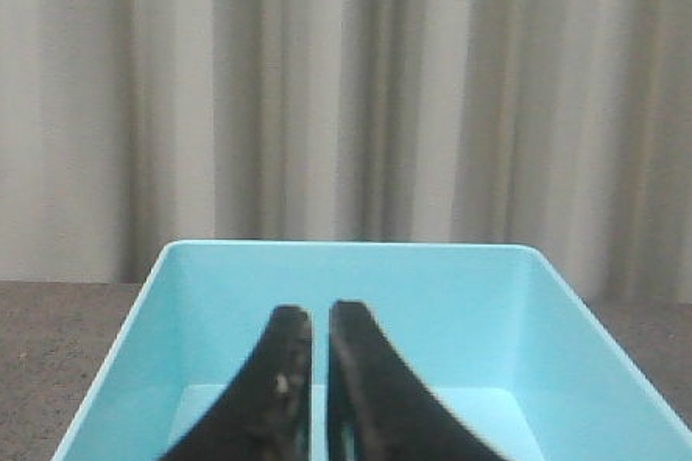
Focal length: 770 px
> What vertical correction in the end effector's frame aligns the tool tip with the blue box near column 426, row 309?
down 18.4 centimeters
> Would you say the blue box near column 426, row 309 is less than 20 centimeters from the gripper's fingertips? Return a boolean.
false
